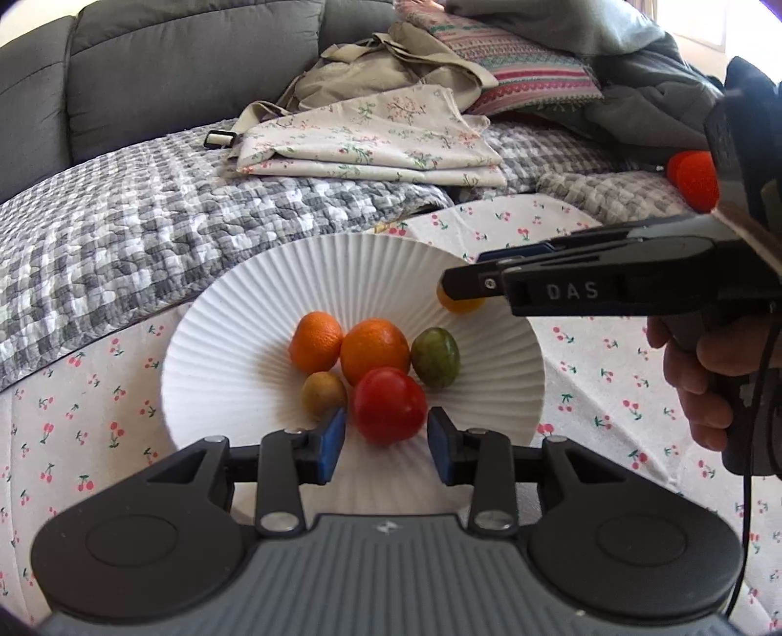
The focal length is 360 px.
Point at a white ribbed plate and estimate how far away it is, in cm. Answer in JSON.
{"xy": [230, 372], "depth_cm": 19.8}
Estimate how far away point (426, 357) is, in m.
0.20
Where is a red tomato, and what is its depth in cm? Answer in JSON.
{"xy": [389, 411], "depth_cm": 16.3}
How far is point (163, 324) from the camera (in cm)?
24.9
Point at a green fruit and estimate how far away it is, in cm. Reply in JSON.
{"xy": [435, 357], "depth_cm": 19.4}
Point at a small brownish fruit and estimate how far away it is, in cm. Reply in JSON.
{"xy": [323, 394], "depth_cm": 18.5}
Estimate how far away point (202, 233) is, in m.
0.28
